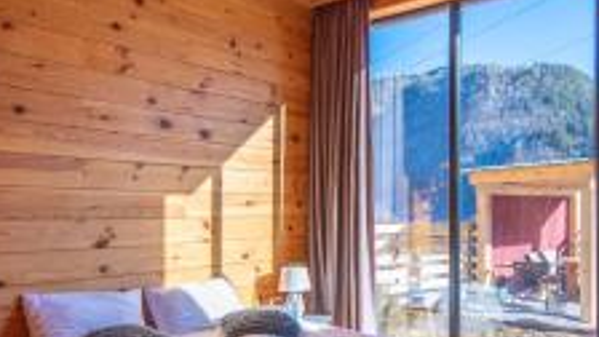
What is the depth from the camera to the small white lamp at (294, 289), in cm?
395.5
